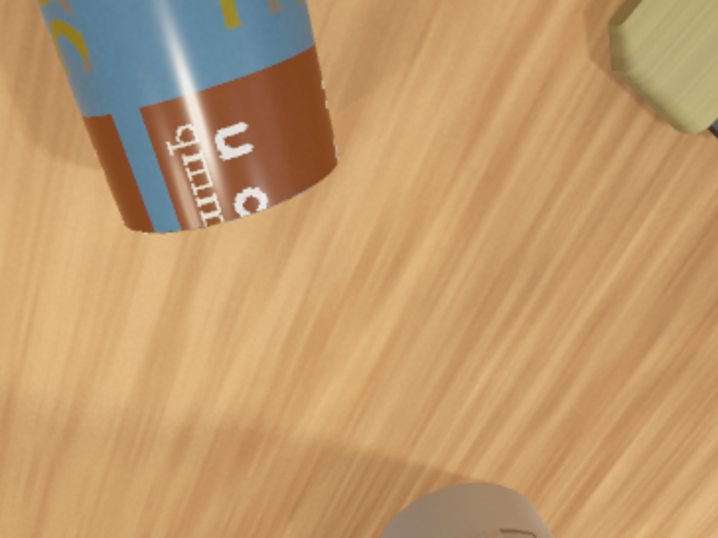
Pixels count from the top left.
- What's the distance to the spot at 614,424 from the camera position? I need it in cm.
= 15.2
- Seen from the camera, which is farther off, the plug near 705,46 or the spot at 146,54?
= plug near 705,46
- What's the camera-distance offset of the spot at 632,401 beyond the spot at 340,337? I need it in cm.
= 2.1
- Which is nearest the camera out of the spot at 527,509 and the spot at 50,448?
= spot at 50,448
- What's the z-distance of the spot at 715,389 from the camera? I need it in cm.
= 15.3
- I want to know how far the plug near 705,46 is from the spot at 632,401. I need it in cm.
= 7.2
